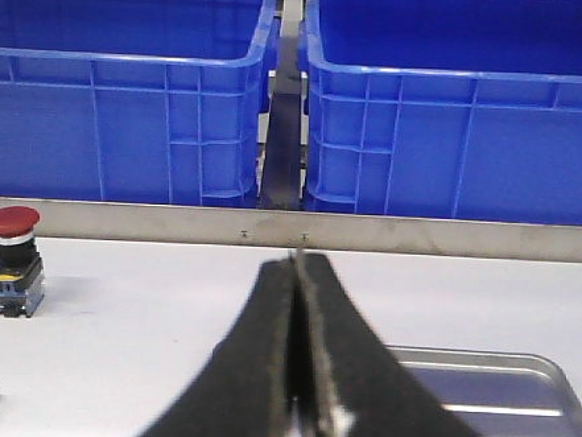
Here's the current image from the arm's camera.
Break down the path from the hand to the tray @ 512,387 into its three gripper-frame parts. (Unit: centimeters)
Answer:
14.5 cm right / 23.8 cm down / 24.5 cm forward
Is the button @ 12,259 leftward or rightward of the gripper?
Answer:
left
Tell me the along-axis distance from the gripper's tips to the button @ 12,259. (Unit: centimeters)
Answer:
31.2 cm
